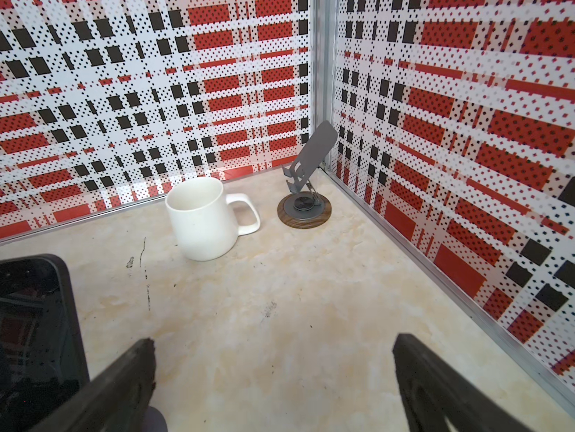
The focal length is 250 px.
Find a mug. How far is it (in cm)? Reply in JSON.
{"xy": [207, 229], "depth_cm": 33.2}
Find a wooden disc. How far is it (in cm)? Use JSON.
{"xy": [296, 223], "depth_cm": 40.1}
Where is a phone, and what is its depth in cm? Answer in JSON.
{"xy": [4, 310], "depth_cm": 13.9}
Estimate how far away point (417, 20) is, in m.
0.307
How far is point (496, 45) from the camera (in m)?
0.239
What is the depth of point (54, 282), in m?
0.140
